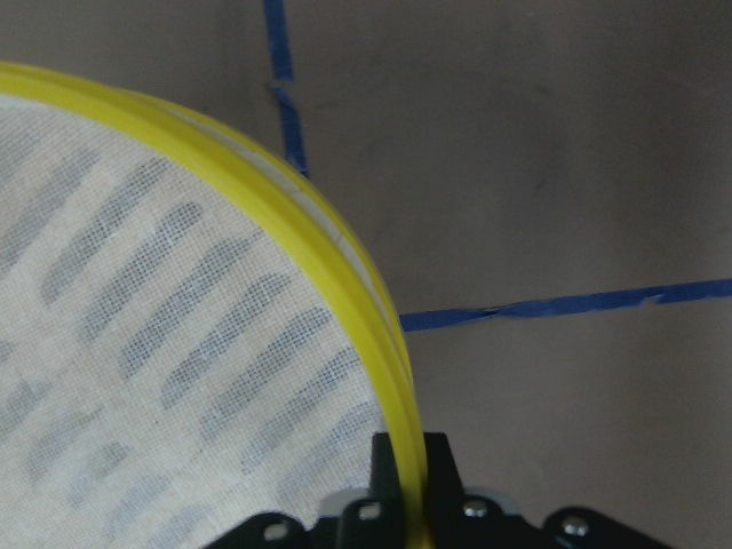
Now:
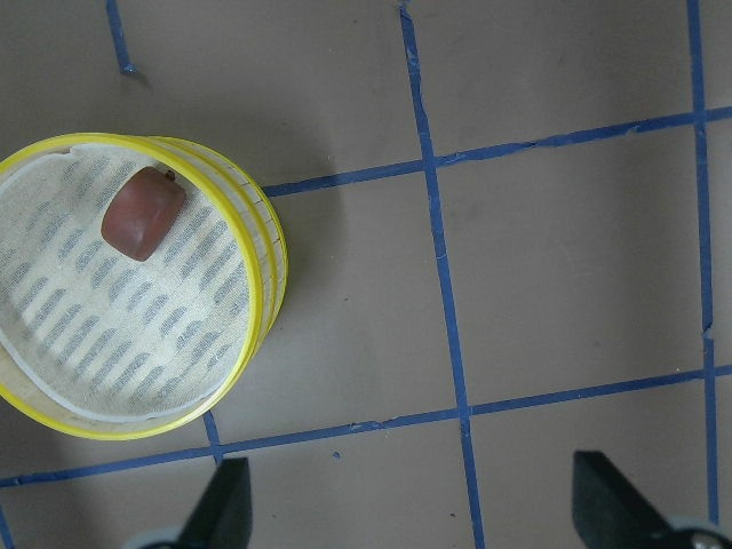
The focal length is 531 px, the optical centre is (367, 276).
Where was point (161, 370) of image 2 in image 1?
out of view
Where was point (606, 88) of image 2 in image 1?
[612, 232]
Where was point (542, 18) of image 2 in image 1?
[510, 117]
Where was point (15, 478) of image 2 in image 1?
out of view
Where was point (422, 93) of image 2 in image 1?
hidden
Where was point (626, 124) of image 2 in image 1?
[641, 288]
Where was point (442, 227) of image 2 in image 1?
hidden
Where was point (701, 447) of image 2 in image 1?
out of view
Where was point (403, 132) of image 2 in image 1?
hidden
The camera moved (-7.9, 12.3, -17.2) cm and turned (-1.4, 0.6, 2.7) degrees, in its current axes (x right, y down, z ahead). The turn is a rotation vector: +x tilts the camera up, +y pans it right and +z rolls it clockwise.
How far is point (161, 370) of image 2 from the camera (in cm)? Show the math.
Match in image 1: out of view, so can't triangulate
Estimated depth ≈ 42.0 cm
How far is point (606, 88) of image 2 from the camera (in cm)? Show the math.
Match in image 1: (612, 232)
Lens distortion: small
Corrected for the turn = (612, 232) rotated by (1.4, -0.6, -2.7) degrees = (603, 208)
Parallax in y = 208 - 88 = 120 px
Pixels from centre = 208 - 276 = -68 px
Depth = (focal length * move down - pixels from centre * move ahead) / parallax = (531 * 12.3 - (-68) * (-17.2)) / 120 = (6531.3 - 1169.6) / 120 = 5361.7 / 120 = 44.7 cm
